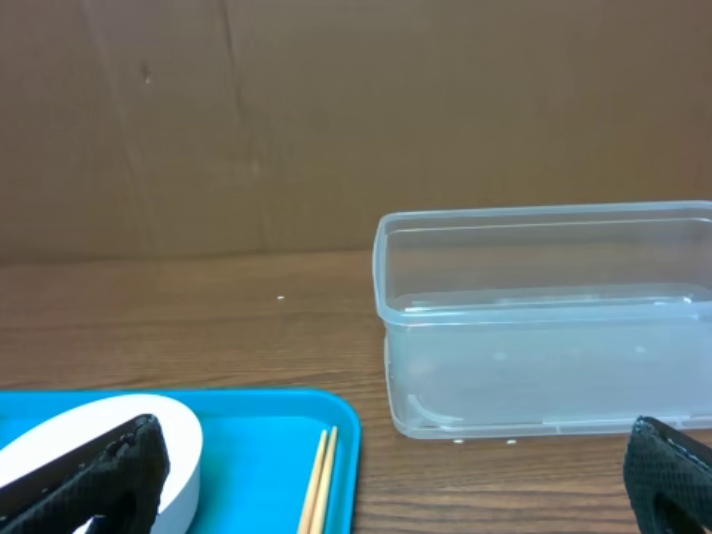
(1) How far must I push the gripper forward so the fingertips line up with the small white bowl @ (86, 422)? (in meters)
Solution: Around 0.155 m
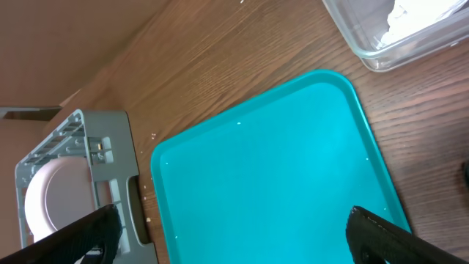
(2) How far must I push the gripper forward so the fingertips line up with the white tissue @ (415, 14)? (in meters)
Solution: Around 0.200 m
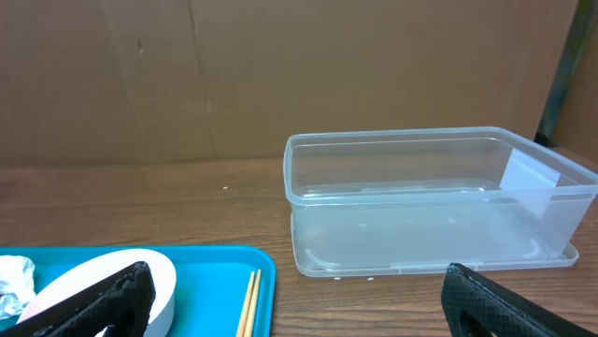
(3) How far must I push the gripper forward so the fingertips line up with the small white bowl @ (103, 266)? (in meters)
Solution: Around 0.156 m
